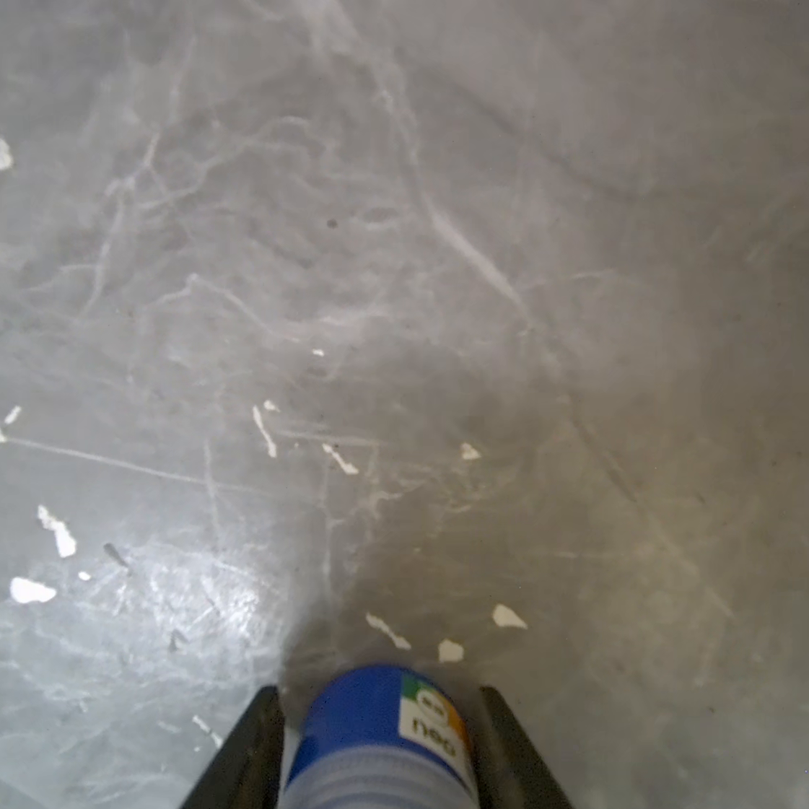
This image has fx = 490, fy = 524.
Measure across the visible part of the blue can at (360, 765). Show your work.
Actual size ≈ 2.9 cm
Edge pixels: (292, 765), (471, 765)
Apparent size = 471 - 292 = 179 px
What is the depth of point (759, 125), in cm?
8.3
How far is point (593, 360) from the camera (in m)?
0.09
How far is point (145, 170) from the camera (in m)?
0.09
